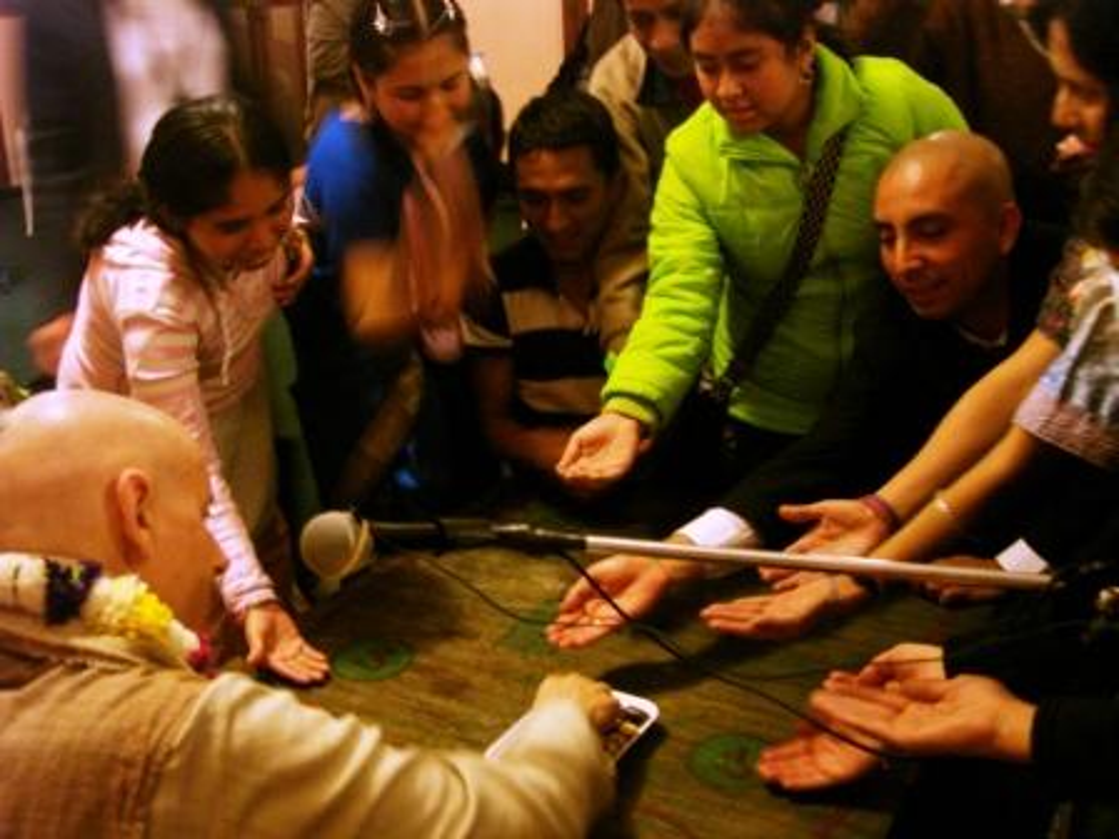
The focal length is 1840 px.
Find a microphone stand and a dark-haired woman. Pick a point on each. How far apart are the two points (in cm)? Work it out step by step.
Microphone stand: at (765, 560), depth ≈ 167.5 cm
Dark-haired woman: at (203, 328), depth ≈ 213.6 cm
Gap in the image plane ≈ 64.5 cm
Depth gap = 213.6 − 167.5 = 46.1 cm
Straight-line distance = √(gap in the image plane² + depth gap²) = √(64.5² + 46.1²) = 79.3 cm
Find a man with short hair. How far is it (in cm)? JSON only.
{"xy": [875, 390], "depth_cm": 220.2}
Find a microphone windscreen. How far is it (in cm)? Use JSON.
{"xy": [335, 545], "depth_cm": 182.6}
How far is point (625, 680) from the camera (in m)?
1.890
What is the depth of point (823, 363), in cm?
230.7
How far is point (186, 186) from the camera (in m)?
2.082
